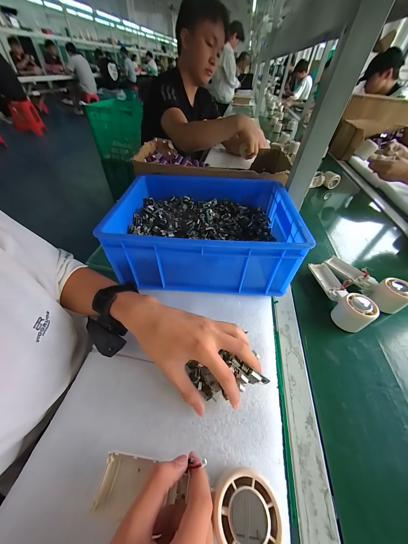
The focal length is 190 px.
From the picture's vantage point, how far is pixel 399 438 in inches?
10.28

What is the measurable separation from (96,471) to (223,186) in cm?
53.3

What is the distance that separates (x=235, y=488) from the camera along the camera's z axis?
0.537ft

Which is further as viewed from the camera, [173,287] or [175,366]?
[173,287]

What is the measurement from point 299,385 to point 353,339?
0.15 metres

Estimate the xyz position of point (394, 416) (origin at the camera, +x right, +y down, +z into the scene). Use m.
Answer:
(0.277, 0.210, 0.278)

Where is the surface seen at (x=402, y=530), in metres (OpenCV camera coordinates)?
(0.216, 0.282, 0.208)

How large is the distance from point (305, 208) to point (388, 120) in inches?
31.83

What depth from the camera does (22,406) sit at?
194mm

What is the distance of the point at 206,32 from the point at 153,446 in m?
1.32

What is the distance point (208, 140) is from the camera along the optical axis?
76.7 centimetres

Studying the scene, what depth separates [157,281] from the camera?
36.7cm

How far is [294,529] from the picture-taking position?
201 millimetres

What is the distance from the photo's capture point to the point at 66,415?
234 millimetres

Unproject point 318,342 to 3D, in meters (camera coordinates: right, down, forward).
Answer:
(0.209, 0.129, 0.349)

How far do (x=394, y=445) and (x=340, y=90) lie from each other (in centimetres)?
51.6

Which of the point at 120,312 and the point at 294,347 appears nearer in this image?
the point at 120,312

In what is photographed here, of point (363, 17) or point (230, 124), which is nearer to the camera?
point (363, 17)

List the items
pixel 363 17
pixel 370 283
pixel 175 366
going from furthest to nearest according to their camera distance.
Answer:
pixel 370 283 → pixel 363 17 → pixel 175 366

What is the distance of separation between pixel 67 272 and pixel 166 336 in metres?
0.20

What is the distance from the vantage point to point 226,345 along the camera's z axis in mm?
231

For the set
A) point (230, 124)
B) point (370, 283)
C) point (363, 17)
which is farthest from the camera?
point (230, 124)

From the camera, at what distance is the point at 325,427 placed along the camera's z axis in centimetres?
26.2
